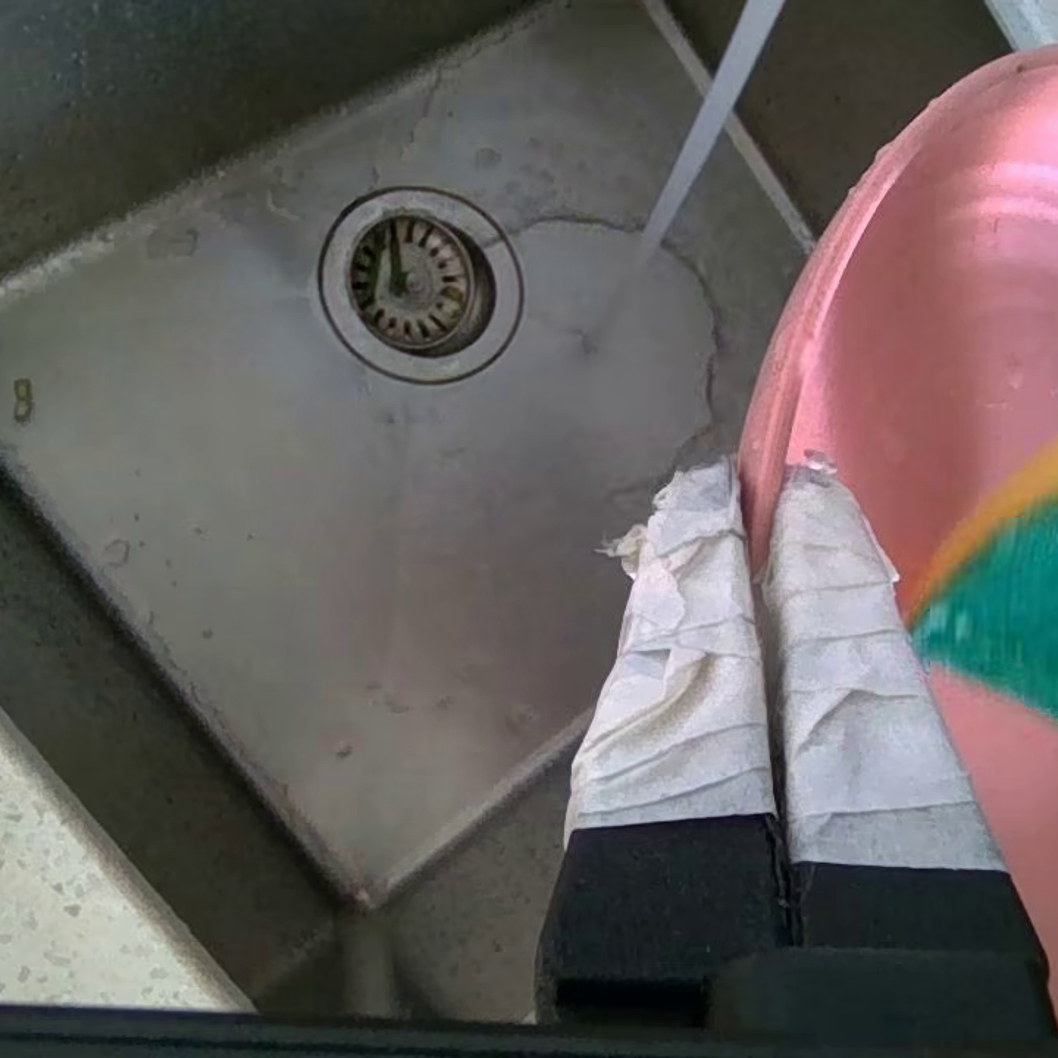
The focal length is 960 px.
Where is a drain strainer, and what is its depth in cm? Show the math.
Position in the image: (422, 284)
Endpoints: (321, 285), (520, 285)
Span in pixels = 520 - 321 = 199 px
Physical span ≈ 11.7 cm
Distance = focal length * physical span / span in pixels = 960 * 11.7 / 199 = 56.4 cm
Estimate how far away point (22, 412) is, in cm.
49.6
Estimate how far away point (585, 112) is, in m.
0.613
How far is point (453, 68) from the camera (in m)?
0.588
